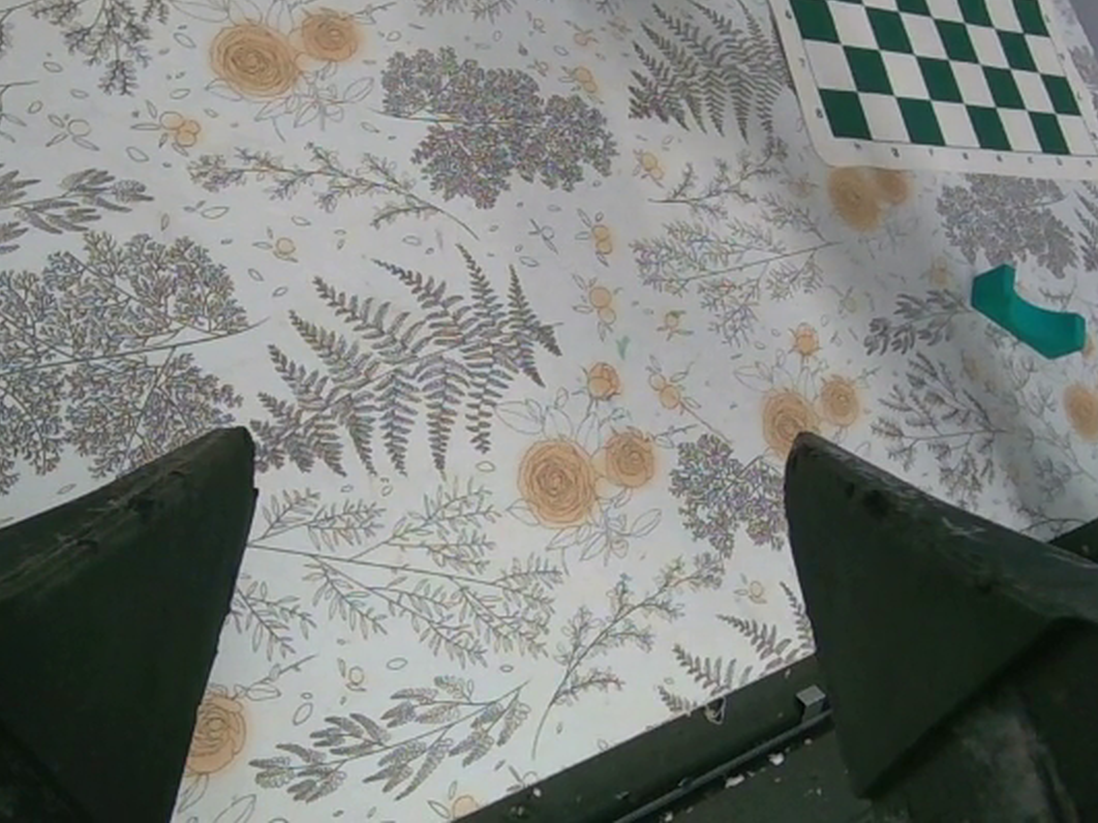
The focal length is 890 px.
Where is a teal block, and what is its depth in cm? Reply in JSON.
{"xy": [1026, 307], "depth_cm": 57.9}
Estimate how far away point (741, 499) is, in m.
0.446
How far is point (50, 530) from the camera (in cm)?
9.7
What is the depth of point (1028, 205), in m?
0.642
